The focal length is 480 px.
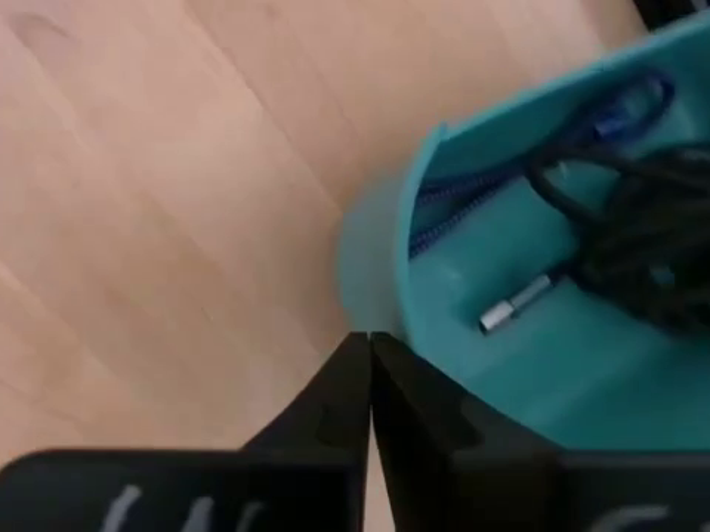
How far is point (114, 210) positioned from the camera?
0.470ft

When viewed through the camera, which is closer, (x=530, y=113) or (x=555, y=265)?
(x=530, y=113)

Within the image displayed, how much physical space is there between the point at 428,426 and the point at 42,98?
142 mm

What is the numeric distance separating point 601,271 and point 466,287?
0.175 feet

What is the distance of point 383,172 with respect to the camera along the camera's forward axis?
0.175 metres

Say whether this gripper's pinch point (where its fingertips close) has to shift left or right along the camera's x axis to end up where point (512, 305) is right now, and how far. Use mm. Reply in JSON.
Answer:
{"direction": "right", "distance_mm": 60}

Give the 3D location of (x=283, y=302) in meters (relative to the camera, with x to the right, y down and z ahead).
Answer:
(-0.025, 0.013, 0.165)

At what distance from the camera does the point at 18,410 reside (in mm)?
137

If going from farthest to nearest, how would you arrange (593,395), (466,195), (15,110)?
(593,395) → (466,195) → (15,110)

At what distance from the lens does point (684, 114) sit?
20.3 cm

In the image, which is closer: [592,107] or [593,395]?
[592,107]

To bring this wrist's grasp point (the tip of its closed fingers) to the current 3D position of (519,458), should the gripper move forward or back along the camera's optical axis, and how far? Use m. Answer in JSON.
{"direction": "back", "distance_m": 0.067}

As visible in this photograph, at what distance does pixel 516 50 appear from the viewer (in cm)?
19.2

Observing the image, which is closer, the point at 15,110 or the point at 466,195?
the point at 15,110

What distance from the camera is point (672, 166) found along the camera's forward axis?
19.3 centimetres

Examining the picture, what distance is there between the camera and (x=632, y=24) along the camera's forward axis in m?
0.211

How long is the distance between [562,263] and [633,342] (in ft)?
0.170

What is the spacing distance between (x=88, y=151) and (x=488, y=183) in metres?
0.140

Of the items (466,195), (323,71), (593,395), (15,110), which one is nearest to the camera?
(15,110)

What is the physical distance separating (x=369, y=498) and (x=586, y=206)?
0.145 m

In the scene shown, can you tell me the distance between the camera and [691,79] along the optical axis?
19.5cm

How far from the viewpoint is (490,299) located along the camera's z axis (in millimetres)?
196

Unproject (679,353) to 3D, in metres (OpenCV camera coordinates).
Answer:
(0.139, 0.038, 0.214)

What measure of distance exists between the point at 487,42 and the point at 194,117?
11.5cm

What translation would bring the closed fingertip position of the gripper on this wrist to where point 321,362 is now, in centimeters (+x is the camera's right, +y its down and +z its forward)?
(-1.5, 1.6, 6.2)

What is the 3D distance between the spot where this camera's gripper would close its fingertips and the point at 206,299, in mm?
70

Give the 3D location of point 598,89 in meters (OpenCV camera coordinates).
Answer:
(0.091, -0.067, 0.186)
